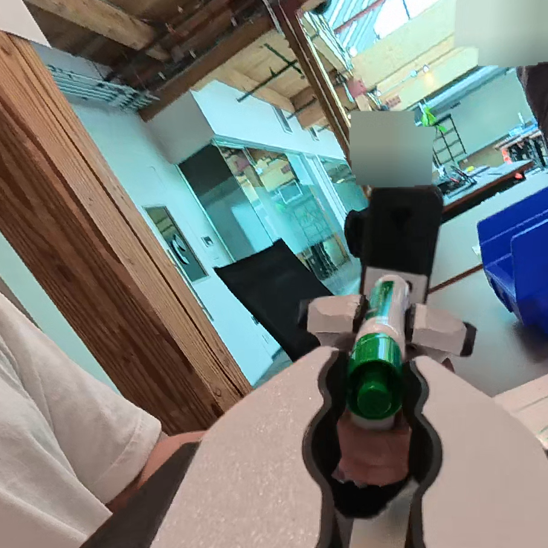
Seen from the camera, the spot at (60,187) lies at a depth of 98.9 centimetres.
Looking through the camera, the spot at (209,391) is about 99.0 centimetres away.
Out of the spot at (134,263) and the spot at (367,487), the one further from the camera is the spot at (134,263).
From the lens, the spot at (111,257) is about 98.9 centimetres away.
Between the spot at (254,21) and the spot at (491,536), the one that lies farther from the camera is the spot at (254,21).
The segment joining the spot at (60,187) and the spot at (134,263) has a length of 16.2 centimetres.
